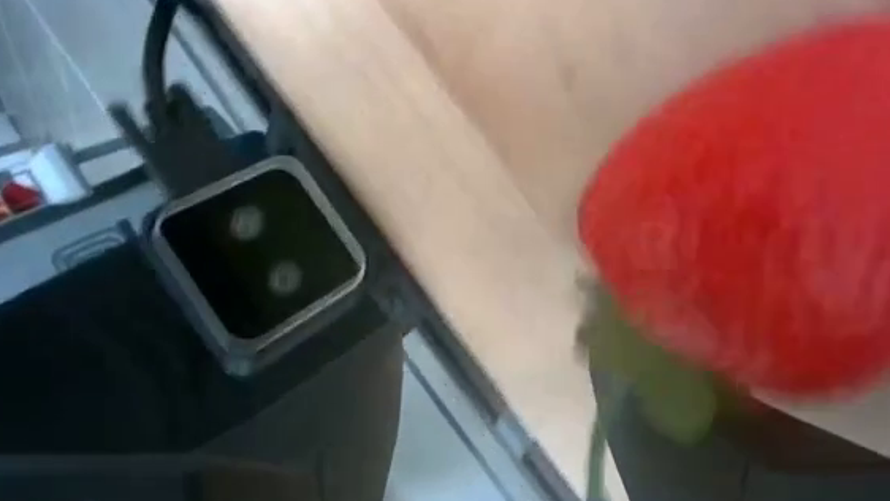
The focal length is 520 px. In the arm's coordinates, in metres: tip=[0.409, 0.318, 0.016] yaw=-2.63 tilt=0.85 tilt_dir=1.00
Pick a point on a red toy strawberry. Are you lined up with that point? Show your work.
Red toy strawberry: at (791, 225)
Going straight down, the gripper lands at: (554, 300)
Offset right in the picture ~ 0.038 m
Offset up in the picture ~ 0.053 m
Picture right, in the arm's axes = (cos(yaw), sin(yaw)) = (cos(-2.63), sin(-2.63)) = (-0.872, -0.490)
Picture up, in the arm's axes = (-sin(yaw), cos(yaw)) = (0.490, -0.872)
Move = offset right * picture right + offset up * picture up = 0.038 * (-0.872, -0.490) + 0.053 * (0.490, -0.872) = (-0.007, -0.065) m
Goal = tip + move = (0.409, 0.318) + (-0.007, -0.065) = (0.402, 0.253) m
Length of the move = sqrt((-0.007)**2 + (-0.065)**2) = 0.065 m
Lined up (within 0.02 m)? 0.065 >= 0.02, so no
